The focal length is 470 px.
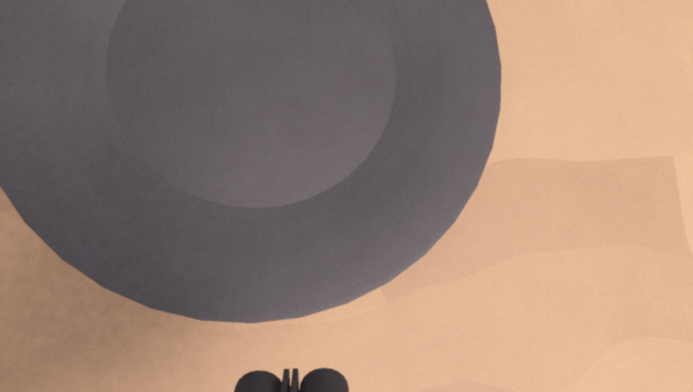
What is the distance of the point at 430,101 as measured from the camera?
0.255 m

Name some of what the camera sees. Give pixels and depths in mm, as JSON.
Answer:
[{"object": "plate", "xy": [244, 143], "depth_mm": 243}]

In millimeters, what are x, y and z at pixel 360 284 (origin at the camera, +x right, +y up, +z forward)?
(7, -43, 229)

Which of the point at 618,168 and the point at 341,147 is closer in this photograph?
the point at 341,147

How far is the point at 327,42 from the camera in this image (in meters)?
0.258

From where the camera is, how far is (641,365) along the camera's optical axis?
26.0cm

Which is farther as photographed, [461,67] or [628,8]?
[628,8]

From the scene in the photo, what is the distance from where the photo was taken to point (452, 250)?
0.836 feet

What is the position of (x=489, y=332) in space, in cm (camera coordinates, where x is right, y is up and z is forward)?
(7.6, -7.3, 25.1)

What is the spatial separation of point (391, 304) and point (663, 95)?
0.695ft

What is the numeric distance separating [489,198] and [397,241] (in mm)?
63

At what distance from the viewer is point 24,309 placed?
22.1 centimetres

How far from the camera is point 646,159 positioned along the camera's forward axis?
0.280 meters

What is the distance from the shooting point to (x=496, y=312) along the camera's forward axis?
253 millimetres

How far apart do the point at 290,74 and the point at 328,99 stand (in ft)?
0.080

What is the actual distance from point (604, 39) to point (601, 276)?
0.144 m

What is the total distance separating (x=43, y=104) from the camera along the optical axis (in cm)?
22.5

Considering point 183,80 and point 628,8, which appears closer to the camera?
point 183,80
